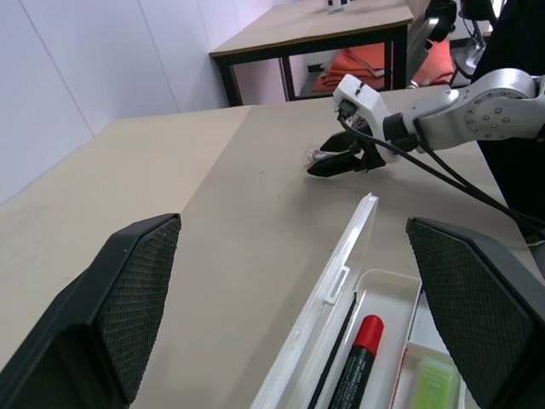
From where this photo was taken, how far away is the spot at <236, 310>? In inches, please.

12 in

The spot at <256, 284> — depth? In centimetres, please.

33 cm

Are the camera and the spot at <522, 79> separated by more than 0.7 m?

no

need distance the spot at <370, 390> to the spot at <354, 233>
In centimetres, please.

11 cm

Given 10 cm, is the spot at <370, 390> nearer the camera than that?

no

